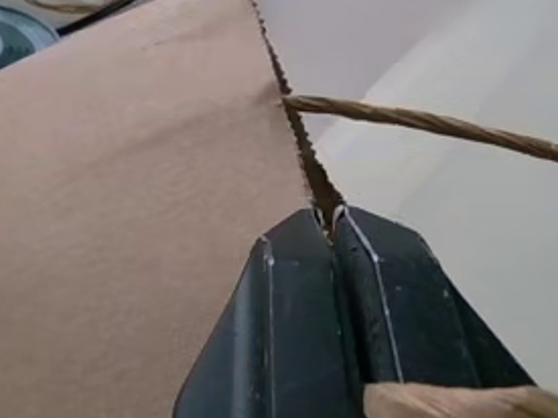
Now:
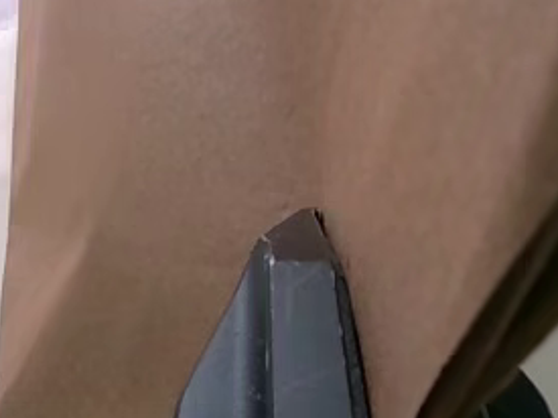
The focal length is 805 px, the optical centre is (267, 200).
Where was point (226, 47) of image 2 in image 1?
out of view
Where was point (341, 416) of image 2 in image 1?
on the gripper
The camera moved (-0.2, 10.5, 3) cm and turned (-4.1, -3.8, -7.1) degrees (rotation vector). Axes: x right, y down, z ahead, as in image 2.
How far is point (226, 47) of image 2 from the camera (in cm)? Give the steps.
In image 1: out of view, so can't triangulate
Estimated depth ≈ 11.0 cm
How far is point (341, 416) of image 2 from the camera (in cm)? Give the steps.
In image 1: it moves with the camera, so can't triangulate
Estimated depth ≈ 6.3 cm
